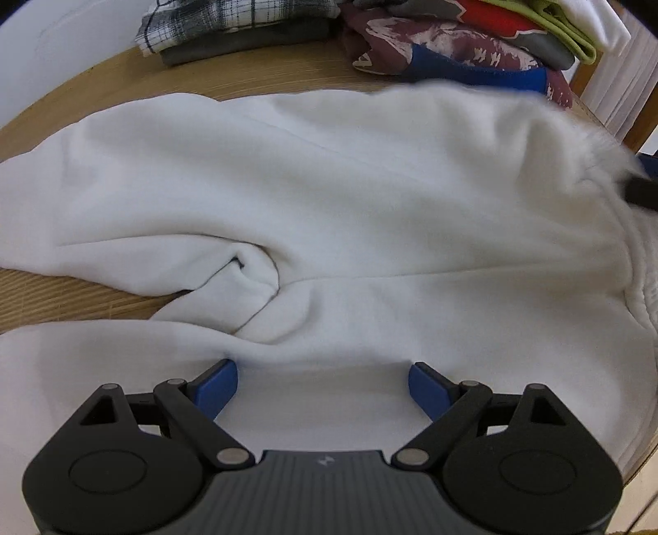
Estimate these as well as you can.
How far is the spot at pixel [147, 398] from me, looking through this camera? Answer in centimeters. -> 8.7cm
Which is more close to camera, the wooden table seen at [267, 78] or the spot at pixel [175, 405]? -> the spot at pixel [175, 405]
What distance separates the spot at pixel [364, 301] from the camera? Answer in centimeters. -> 15.8cm
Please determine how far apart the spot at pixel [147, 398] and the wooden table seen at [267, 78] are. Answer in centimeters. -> 35.8cm
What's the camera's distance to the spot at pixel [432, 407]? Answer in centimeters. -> 10.9cm
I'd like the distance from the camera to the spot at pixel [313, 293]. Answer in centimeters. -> 15.9cm
